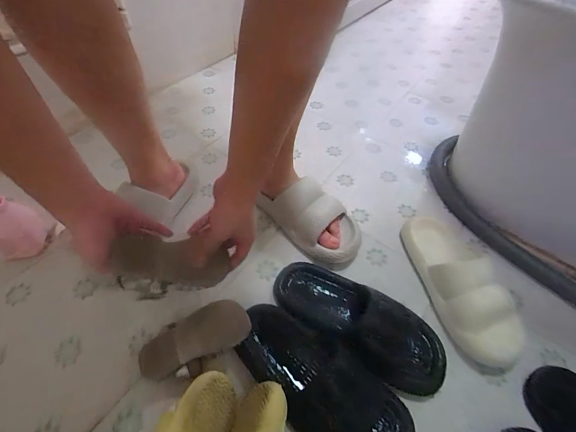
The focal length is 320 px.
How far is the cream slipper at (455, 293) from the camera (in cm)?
54.5
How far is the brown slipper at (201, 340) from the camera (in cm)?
47.0
